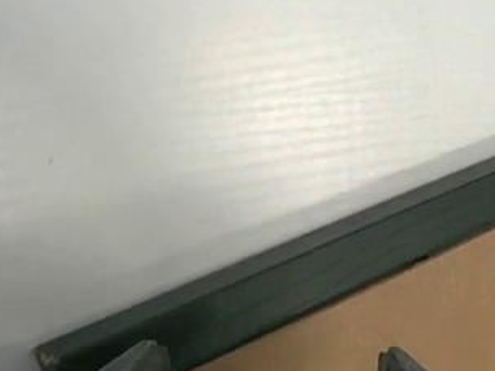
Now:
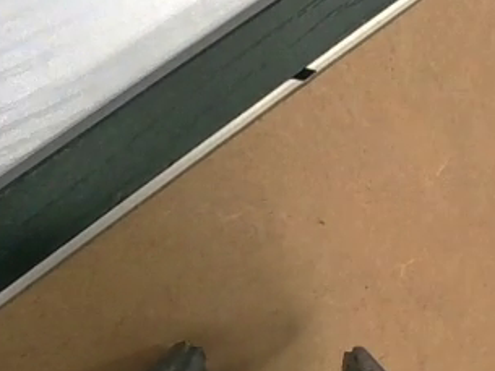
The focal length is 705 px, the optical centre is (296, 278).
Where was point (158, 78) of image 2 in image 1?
[338, 230]
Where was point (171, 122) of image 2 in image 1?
[342, 265]
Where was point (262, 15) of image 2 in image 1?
[412, 204]
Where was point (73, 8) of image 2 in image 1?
[296, 165]
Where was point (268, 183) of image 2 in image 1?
[390, 329]
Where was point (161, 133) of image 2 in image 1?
[334, 272]
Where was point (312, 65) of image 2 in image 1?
[437, 249]
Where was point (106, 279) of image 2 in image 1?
out of view
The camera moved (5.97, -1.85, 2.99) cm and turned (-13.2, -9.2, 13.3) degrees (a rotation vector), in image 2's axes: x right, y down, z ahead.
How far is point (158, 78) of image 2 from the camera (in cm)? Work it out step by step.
Same point in image 1: (338, 230)
Lens distortion: small
Without the rotation = (338, 230) rotated by (13.2, 9.2, -13.3) degrees = (425, 36)
Shift in x = 425 - 158 = 267 px
Pixels from centre = 425 - 296 = 129 px
Depth = (focal length · move right - pixels from centre · move ahead) / shift = (705 · 5.97 - 129 · 2.99) / 267 = (4208.85 - 385.71) / 267 = 3823.14 / 267 = 14.3 cm
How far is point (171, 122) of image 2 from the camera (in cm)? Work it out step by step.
Same point in image 1: (342, 265)
Lens distortion: small
Without the rotation = (342, 265) rotated by (13.2, 9.2, -13.3) degrees = (437, 73)
Shift in x = 437 - 171 = 266 px
Pixels from centre = 437 - 296 = 141 px
Depth = (focal length · move right - pixels from centre · move ahead) / shift = (705 · 5.97 - 141 · 2.99) / 266 = (4208.85 - 421.59) / 266 = 3787.26 / 266 = 14.2 cm
